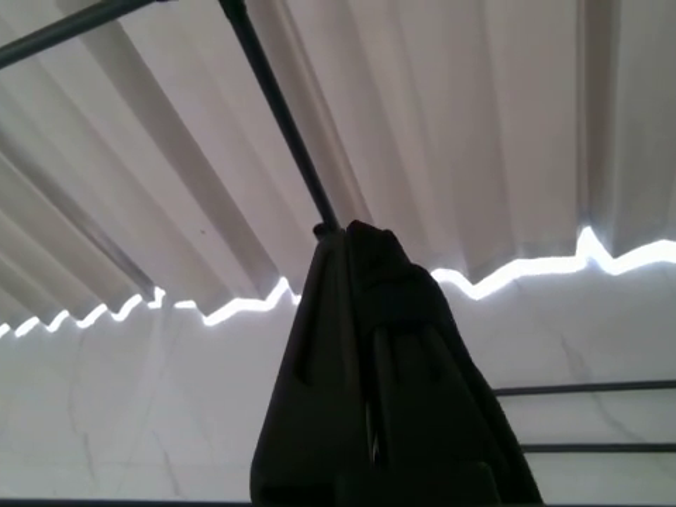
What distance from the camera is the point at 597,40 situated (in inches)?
33.19

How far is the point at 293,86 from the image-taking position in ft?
3.231

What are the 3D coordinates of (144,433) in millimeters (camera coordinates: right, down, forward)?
(-634, 590, 1462)

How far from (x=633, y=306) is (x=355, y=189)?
78.3 cm

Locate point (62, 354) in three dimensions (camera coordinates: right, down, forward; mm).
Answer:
(-1120, 411, 1796)

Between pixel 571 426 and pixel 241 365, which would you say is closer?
pixel 571 426

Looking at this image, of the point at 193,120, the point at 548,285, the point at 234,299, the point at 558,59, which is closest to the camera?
the point at 558,59

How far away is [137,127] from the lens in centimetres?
106.4

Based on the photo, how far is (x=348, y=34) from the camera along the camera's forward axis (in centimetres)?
87.0

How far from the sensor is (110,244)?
1.393 metres

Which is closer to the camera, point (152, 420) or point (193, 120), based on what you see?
point (193, 120)

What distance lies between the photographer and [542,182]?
1061 millimetres

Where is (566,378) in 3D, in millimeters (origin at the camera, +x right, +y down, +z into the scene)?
(573, 314, 1180)

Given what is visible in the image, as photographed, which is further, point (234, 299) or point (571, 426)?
point (234, 299)

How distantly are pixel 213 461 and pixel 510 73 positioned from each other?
4.135 ft

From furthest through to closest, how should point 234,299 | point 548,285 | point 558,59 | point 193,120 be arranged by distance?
1. point 234,299
2. point 548,285
3. point 193,120
4. point 558,59

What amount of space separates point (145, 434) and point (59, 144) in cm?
93.8

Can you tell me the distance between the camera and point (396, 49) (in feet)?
2.871

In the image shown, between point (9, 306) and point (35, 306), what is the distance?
0.120 m

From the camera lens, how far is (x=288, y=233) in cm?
128.4

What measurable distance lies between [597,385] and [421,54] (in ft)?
2.883

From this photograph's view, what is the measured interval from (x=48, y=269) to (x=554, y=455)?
1719 mm

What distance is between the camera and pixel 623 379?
1.139 m
